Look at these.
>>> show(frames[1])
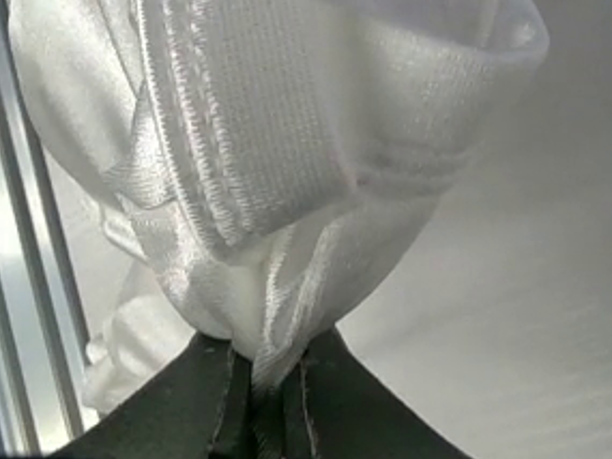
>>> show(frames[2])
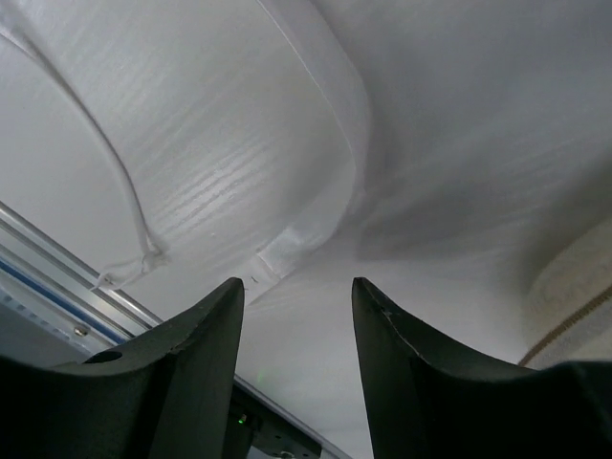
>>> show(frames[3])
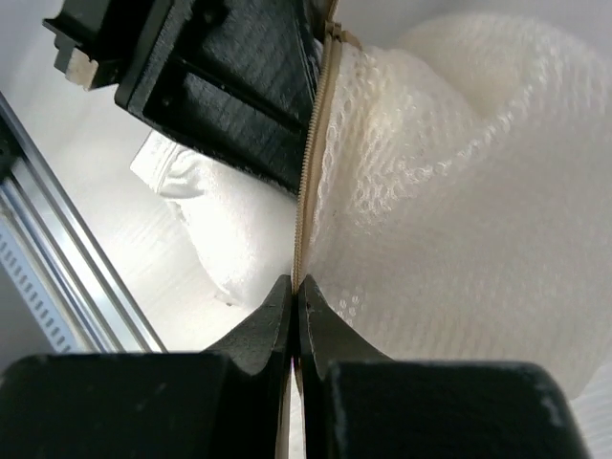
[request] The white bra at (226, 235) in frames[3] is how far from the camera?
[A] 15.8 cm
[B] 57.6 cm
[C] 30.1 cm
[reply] [A]
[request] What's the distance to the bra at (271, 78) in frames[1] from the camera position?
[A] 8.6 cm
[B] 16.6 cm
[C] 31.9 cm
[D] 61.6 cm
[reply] [A]
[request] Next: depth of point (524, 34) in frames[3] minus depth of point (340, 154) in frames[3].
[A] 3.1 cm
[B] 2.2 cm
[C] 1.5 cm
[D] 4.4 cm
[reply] [D]
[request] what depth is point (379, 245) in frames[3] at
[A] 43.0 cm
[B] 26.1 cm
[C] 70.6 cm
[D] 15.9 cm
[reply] [D]
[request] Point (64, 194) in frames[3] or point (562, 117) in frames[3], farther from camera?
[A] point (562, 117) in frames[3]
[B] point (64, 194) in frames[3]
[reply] [B]
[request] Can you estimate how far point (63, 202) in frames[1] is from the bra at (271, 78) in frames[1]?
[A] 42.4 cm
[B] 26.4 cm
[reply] [B]
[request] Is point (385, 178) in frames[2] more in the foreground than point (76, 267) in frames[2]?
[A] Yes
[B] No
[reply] [A]
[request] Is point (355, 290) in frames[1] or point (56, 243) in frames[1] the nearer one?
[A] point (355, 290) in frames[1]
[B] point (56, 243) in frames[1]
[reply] [A]
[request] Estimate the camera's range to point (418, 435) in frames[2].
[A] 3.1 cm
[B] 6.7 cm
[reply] [B]
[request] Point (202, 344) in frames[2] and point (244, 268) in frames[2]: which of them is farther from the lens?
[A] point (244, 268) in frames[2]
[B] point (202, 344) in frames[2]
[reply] [A]
